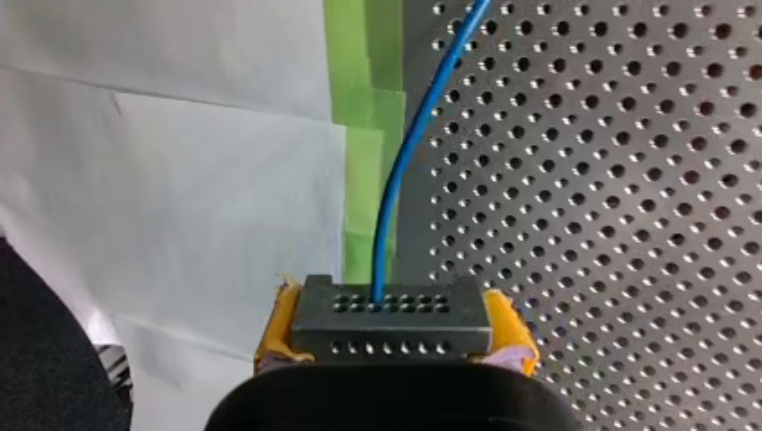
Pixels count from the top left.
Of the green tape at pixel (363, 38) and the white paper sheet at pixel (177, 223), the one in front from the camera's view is the green tape.
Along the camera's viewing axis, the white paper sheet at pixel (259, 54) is 0.370 metres out.
